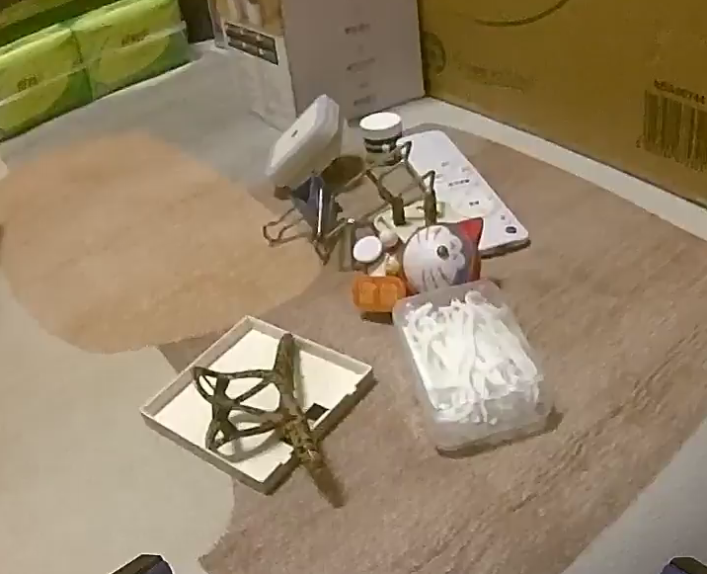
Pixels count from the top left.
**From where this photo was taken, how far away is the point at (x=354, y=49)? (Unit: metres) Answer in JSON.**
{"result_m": 0.609}

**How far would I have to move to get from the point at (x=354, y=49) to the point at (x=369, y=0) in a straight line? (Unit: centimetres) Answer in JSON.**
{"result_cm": 4.5}

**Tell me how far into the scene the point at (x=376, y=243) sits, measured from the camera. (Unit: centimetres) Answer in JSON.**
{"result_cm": 41.0}

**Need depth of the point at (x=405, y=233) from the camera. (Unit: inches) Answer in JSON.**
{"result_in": 17.5}

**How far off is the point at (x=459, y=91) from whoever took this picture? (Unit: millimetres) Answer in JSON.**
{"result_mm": 633}

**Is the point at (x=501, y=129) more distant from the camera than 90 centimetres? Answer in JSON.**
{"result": false}

